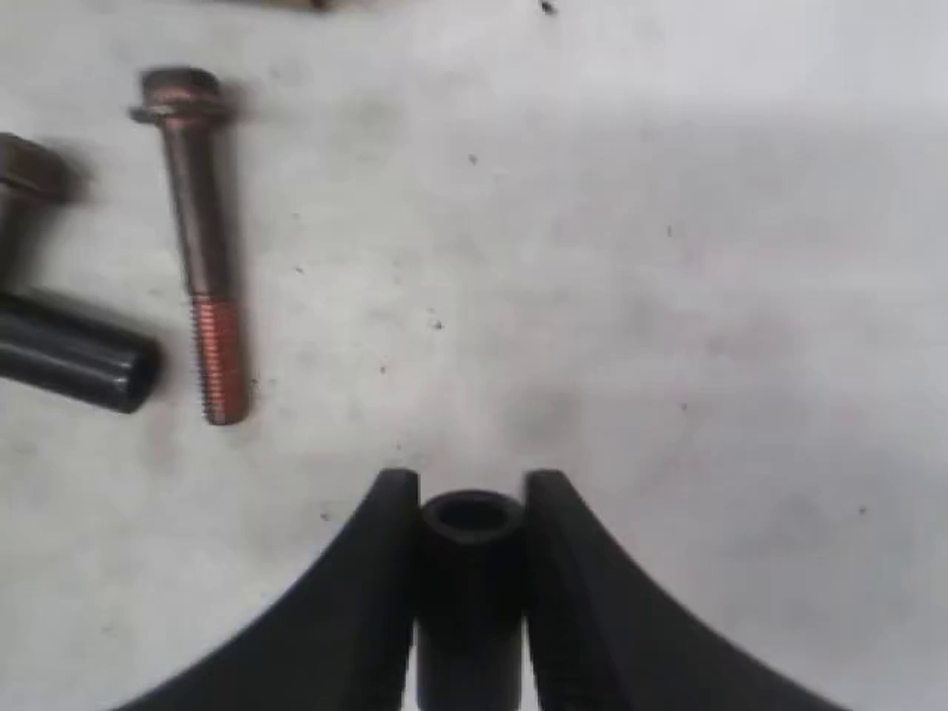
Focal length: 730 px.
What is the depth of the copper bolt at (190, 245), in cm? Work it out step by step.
Actual size ~ 7.2 cm
Endpoints: (179, 67), (201, 404)
Apparent size = sqrt((201 - 179)**2 + (404 - 67)**2) = 338 px
Distance = focal length * actual size / apparent size = 730 * 7.2 / 338 = 15.6 cm
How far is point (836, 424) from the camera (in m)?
0.168
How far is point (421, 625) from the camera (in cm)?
10.6
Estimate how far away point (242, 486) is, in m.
0.167
